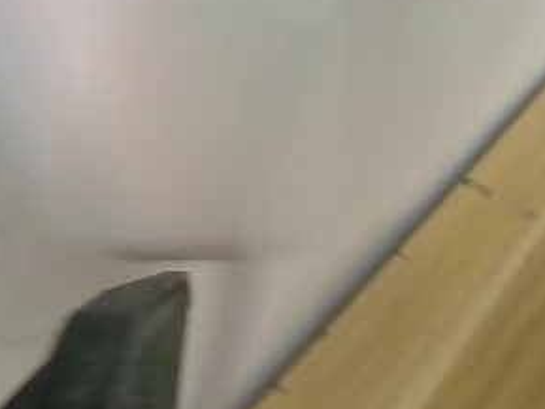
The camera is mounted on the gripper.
Query: What depth does the camera see the spot at pixel [508, 179] at?
[a] 36.0 inches [b] 16.0 inches [c] 24.0 inches
Result: [b]
Query: I'd like to know the distance between the spot at pixel [99, 317] and the spot at pixel [83, 391].
[a] 0.9 inches [b] 0.5 inches
Result: [b]
Query: What's the camera depth reading for the spot at pixel [99, 317]?
[a] 1.7 inches [b] 3.2 inches
Result: [b]
Query: how far away is the spot at pixel [83, 391] from the camera in this shot
[a] 4.7 inches [b] 2.7 inches [c] 1.5 inches
Result: [b]
Query: Need depth of the spot at pixel [131, 325] from the camera.
[a] 1.5 inches [b] 3.1 inches
Result: [b]
Query: The spot at pixel [363, 359] or the spot at pixel [544, 164]: which one is farther away from the camera?
[a] the spot at pixel [363, 359] [b] the spot at pixel [544, 164]
Result: [b]
Query: How far is the spot at pixel [491, 117] from where the picture was taken?
[a] 26.2 inches [b] 40.4 inches [c] 17.0 inches [d] 62.3 inches
Result: [c]
